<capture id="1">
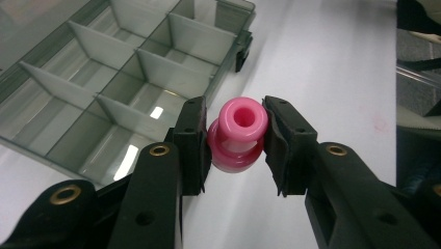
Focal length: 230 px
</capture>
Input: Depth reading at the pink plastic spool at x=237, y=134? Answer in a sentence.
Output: Along the camera's viewing axis, the pink plastic spool at x=237, y=134 is 8.5 cm out.
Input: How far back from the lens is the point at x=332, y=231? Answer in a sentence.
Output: Looking through the camera, the point at x=332, y=231 is about 6.4 cm away.
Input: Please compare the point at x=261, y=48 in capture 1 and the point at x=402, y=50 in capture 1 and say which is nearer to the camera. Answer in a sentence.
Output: When the point at x=261, y=48 in capture 1 and the point at x=402, y=50 in capture 1 are compared by distance to the camera, the closer is the point at x=261, y=48 in capture 1.
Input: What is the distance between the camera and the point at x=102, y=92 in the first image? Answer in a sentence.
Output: The point at x=102, y=92 in the first image appears at a camera distance of 15.3 cm.
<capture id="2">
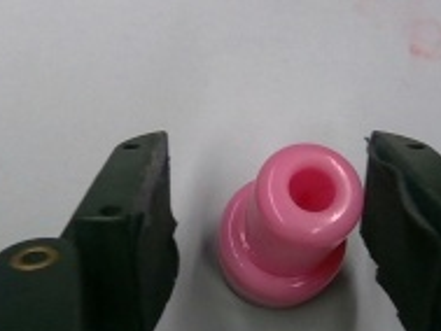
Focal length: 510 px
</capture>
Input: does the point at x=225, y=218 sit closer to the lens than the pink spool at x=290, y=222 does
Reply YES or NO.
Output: NO
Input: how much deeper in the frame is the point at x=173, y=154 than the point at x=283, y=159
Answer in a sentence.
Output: Compared with the point at x=283, y=159, the point at x=173, y=154 is farther from the lens by 4.1 cm.
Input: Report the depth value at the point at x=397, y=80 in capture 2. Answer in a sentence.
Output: The range from the camera to the point at x=397, y=80 in capture 2 is 13.8 cm.
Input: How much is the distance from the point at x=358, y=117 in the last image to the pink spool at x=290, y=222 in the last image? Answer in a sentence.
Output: A straight line from the point at x=358, y=117 in the last image to the pink spool at x=290, y=222 in the last image would be 6.2 cm long.
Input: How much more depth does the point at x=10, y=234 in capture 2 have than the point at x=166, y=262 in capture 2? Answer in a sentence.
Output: Relative to the point at x=166, y=262 in capture 2, the point at x=10, y=234 in capture 2 is further back by 2.6 cm.
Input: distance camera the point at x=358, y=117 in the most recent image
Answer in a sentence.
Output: The image puts the point at x=358, y=117 in the most recent image at a depth of 13.2 cm.
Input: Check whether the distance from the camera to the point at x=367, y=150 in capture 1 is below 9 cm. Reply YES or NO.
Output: NO
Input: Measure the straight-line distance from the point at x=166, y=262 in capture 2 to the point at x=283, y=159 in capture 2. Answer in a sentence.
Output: The distance separating the point at x=166, y=262 in capture 2 and the point at x=283, y=159 in capture 2 is roughly 2.7 cm.
